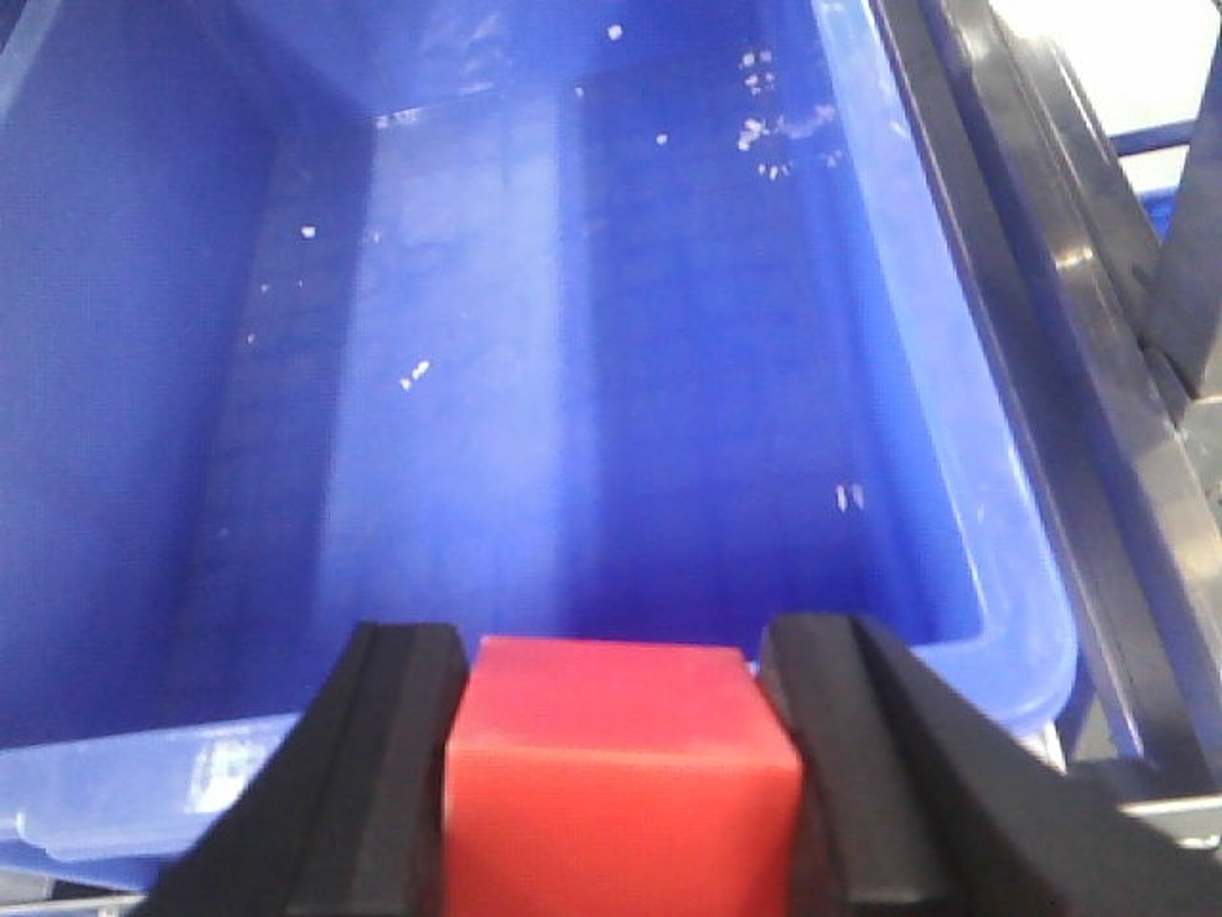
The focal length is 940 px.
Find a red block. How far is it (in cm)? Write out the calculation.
Pixel: (625, 774)
Edges: (447, 777), (800, 777)
Size in the image = 800 − 447 = 353 px
Actual size ≈ 3.1 cm
Depth = focal length × actual size ÷ size in the image = 940 × 3.1 ÷ 353 = 8.3 cm
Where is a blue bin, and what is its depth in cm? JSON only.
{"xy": [493, 316], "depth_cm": 50.2}
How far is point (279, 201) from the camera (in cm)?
58.5
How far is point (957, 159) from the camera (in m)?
0.50
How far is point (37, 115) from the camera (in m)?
0.41
